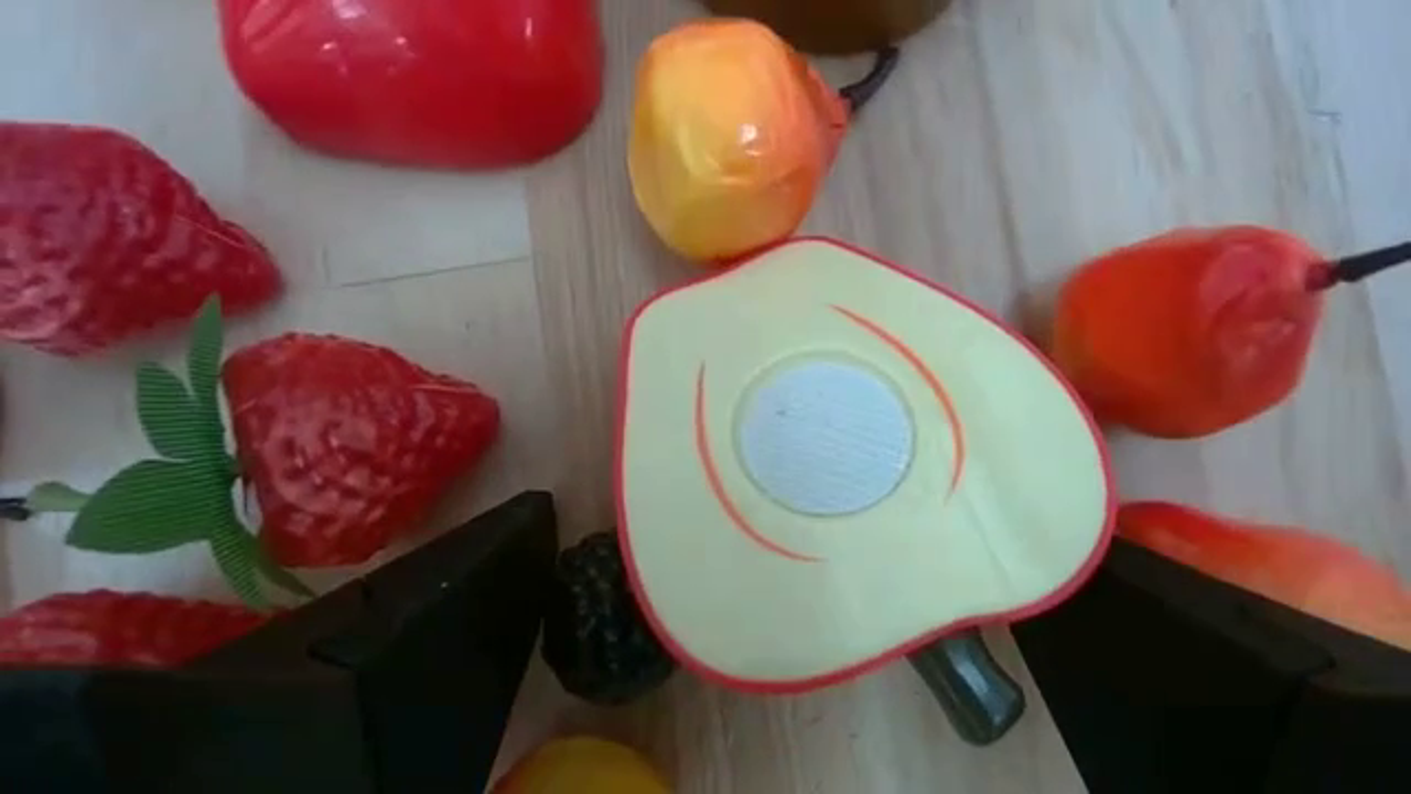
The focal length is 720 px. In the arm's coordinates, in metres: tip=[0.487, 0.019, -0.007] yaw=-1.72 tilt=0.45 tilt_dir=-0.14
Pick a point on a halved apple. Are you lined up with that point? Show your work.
Halved apple: pixel (865, 481)
Going straight down, the gripper lands at: (777, 522)
Gap right in the image ~ 0.006 m
Gap up in the image ~ 0.007 m
Image right, in the arm's axes = (cos(yaw), sin(yaw)) = (cos(-1.72), sin(-1.72)) = (-0.149, -0.989)
Image up, in the arm's axes = (-sin(yaw), cos(yaw)) = (0.989, -0.149)
Move = gap right * image right + gap up * image up = 0.006 * (-0.149, -0.989) + 0.007 * (0.989, -0.149) = (0.006, -0.007) m
Goal = tip + move = (0.487, 0.019) + (0.006, -0.007) = (0.493, 0.012) m
Distance to move = sqrt(0.006**2 + (-0.007)**2) = 0.009 m
Lined up (within 0.02 m)? 0.009 < 0.02, so yes
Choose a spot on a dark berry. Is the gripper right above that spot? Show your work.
Dark berry: pixel (605, 653)
Going straight down, the gripper lands at: (777, 522)
Gap right in the image ~ -0.024 m
Gap up in the image ~ -0.017 m
Image right, in the arm's axes = (cos(yaw), sin(yaw)) = (cos(-1.72), sin(-1.72)) = (-0.149, -0.989)
Image up, in the arm's axes = (-sin(yaw), cos(yaw)) = (0.989, -0.149)
Move = gap right * image right + gap up * image up = -0.024 * (-0.149, -0.989) + (-0.017) * (0.989, -0.149) = (-0.013, 0.026) m
Goal = tip + move = (0.487, 0.019) + (-0.013, 0.026) = (0.474, 0.045) m
Distance to move = sqrt((-0.013)**2 + 0.026**2) = 0.029 m
Lined up (within 0.02 m)? 0.029 >= 0.02, so no
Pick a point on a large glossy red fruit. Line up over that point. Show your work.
Large glossy red fruit: pixel (364, 428)
Going straight down, the gripper lands at: (777, 522)
Gap right in the image ~ -0.052 m
Gap up in the image ~ 0.012 m
Image right, in the arm's axes = (cos(yaw), sin(yaw)) = (cos(-1.72), sin(-1.72)) = (-0.149, -0.989)
Image up, in the arm's axes = (-sin(yaw), cos(yaw)) = (0.989, -0.149)
Move = gap right * image right + gap up * image up = -0.052 * (-0.149, -0.989) + 0.012 * (0.989, -0.149) = (0.020, 0.050) m
Goal = tip + move = (0.487, 0.019) + (0.020, 0.050) = (0.507, 0.069) m
Distance to move = sqrt(0.020**2 + 0.050**2) = 0.054 m
Lined up already (within 0.02 m)? 0.054 >= 0.02, so no
